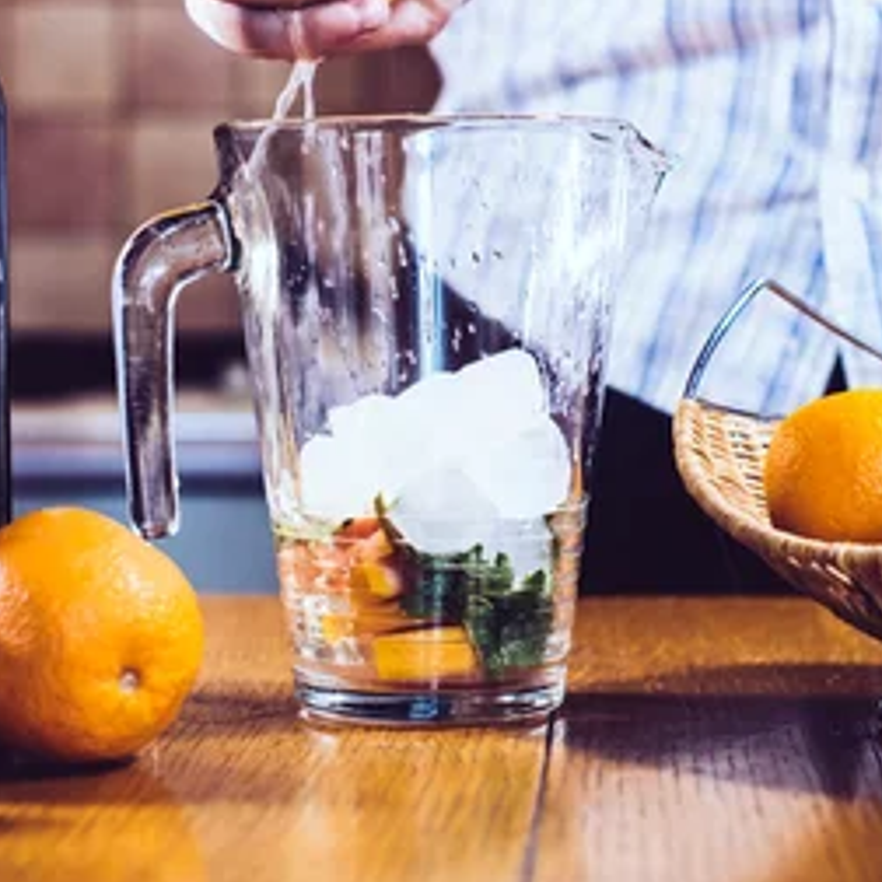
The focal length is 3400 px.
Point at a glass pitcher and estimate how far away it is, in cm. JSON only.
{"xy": [404, 390], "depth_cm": 106.2}
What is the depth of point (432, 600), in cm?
105.6
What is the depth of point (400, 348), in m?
1.06
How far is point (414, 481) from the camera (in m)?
1.04
